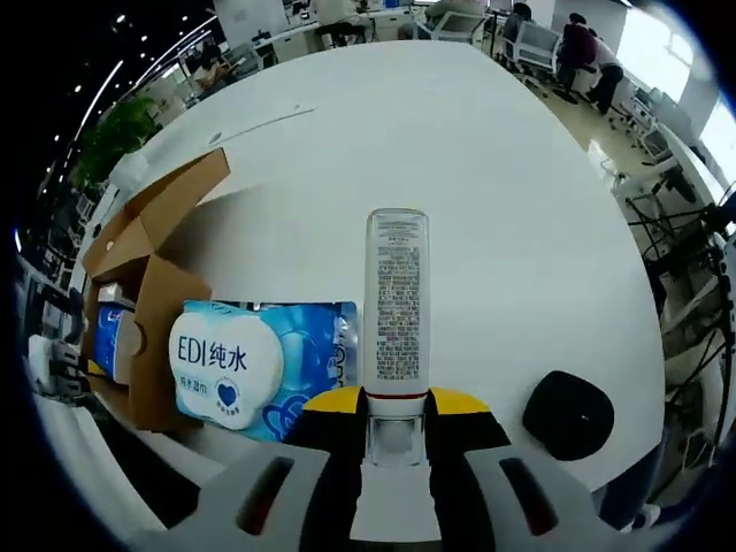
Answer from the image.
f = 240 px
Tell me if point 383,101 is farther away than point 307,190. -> yes
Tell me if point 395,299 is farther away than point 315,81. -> no
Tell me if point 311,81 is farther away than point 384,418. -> yes
